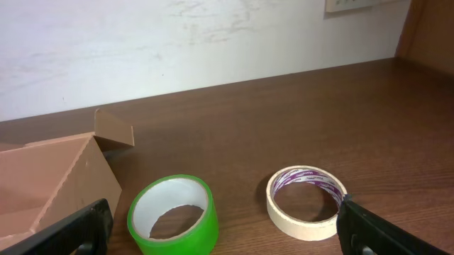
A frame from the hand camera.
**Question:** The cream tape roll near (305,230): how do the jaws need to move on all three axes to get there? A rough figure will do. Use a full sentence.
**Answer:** In the tool frame, the cream tape roll near (305,230) is offset from the fingertips by 8 centimeters right, 12 centimeters down and 10 centimeters forward.

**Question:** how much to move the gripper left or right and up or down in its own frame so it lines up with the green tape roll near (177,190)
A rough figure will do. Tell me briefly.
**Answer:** Shift 6 centimeters left and 12 centimeters down.

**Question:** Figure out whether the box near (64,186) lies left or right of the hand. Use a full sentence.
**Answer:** In the photo, the box near (64,186) is found to the left of the gripper.

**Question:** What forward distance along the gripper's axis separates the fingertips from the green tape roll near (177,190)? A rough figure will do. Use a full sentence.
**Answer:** For the fingertips to be even with the green tape roll near (177,190), the arm must advance 15 centimeters.

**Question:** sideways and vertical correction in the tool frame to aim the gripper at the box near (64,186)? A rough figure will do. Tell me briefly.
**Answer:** Shift 15 centimeters left and 7 centimeters down.

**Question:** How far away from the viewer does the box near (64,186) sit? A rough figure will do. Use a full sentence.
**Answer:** The z-distance from the camera to the box near (64,186) is 21 centimeters.

